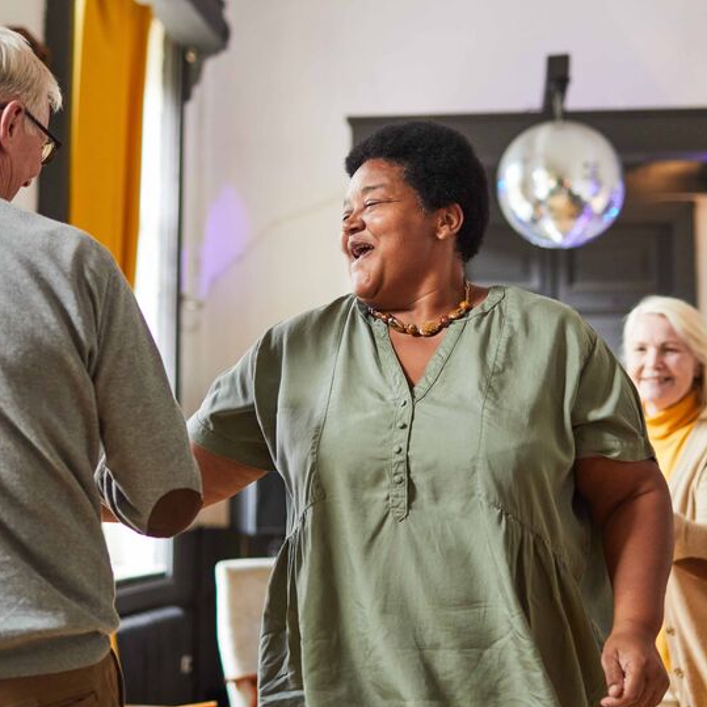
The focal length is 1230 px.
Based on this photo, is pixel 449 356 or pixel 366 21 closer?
pixel 449 356

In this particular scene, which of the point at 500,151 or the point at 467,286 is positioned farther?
the point at 500,151

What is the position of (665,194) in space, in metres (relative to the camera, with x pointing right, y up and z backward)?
(1.54, 0.78, -5.98)

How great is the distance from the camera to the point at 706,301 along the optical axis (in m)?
6.03

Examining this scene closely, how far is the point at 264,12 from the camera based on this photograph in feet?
21.4

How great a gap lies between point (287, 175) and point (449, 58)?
1.04 meters

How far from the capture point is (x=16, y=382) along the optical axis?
1.35m

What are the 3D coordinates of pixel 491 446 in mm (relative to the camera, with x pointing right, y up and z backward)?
(180, -122, -1603)

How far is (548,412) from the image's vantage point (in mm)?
1652

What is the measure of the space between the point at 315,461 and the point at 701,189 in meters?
4.75

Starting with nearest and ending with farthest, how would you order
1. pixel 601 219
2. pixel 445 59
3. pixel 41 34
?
pixel 41 34 → pixel 601 219 → pixel 445 59

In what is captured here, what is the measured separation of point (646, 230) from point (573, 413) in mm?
4573

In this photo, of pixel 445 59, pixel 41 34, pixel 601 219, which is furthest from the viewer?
pixel 445 59

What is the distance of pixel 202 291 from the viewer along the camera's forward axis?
6.41m

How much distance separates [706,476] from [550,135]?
8.85 ft

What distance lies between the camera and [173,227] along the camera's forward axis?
5673 millimetres

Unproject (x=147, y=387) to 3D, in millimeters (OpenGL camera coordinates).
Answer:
(-243, -40, -1454)

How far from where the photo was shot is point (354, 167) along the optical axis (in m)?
1.92

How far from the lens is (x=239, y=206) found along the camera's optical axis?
6.46m

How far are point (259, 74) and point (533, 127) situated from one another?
1.67m

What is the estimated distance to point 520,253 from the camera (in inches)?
239

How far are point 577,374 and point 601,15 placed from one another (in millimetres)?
4994

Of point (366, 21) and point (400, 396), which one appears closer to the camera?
point (400, 396)
